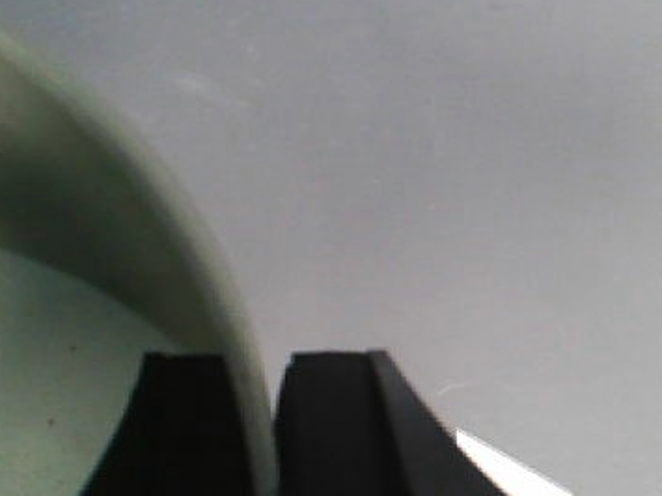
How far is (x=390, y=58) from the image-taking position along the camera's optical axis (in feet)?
0.605

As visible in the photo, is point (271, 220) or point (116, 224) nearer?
point (116, 224)

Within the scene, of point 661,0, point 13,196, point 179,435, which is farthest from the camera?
point 661,0

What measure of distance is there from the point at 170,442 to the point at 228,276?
97mm

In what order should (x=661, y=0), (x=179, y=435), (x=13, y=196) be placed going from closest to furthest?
(x=179, y=435) < (x=13, y=196) < (x=661, y=0)

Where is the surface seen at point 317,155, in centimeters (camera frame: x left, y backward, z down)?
(0.3, -18.7, -1.9)

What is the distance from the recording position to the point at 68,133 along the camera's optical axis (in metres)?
0.155

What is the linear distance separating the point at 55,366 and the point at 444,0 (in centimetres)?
10.2

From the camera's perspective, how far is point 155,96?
18.5cm

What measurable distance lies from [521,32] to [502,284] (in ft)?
0.164

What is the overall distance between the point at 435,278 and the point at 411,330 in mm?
12

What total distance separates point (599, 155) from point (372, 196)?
0.147ft

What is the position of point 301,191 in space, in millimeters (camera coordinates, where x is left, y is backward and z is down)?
(6, -188, -12)

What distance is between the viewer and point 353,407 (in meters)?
0.104

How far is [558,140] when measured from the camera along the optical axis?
0.608ft

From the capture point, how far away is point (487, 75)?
0.605 feet

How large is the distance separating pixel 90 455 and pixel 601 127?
0.114m

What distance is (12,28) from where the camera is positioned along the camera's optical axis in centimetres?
18.3

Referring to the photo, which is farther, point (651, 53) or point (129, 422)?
point (651, 53)

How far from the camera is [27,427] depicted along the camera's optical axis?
153 mm

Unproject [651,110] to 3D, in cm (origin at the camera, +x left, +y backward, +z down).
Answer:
(-6.2, -18.4, -2.7)

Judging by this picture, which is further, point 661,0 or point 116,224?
point 661,0

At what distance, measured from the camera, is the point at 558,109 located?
0.185 m
